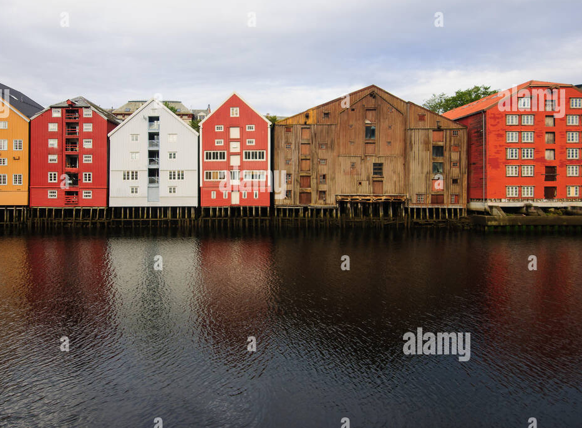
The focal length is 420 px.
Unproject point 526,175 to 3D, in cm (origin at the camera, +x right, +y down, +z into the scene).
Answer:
(2973, -492, 5619)

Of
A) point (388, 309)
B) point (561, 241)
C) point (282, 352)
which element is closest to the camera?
point (282, 352)

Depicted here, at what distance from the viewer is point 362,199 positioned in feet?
182

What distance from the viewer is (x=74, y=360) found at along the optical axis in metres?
13.1

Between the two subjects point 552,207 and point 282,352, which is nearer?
point 282,352

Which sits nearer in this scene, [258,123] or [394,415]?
[394,415]

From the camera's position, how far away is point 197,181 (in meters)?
53.5

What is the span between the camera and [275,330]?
1657 cm

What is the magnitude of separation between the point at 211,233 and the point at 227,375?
115 feet

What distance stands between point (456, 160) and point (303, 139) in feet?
67.8

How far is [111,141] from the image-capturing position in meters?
52.0

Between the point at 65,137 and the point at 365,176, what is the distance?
39078 mm

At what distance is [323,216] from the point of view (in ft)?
180

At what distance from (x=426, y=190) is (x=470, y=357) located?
44.2 meters

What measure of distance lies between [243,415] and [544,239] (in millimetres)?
44819

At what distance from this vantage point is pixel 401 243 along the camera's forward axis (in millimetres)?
41180

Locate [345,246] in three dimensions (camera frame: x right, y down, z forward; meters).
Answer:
(4.86, 2.93, 38.90)

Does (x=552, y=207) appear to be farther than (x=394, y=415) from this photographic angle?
Yes

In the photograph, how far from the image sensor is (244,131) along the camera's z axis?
174 feet

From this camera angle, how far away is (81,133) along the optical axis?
51200 mm

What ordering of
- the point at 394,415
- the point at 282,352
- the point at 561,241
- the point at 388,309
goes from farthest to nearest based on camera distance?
1. the point at 561,241
2. the point at 388,309
3. the point at 282,352
4. the point at 394,415

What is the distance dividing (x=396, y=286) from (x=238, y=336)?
37.2 ft

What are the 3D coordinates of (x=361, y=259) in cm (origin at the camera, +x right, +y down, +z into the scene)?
(522, 340, 3212)
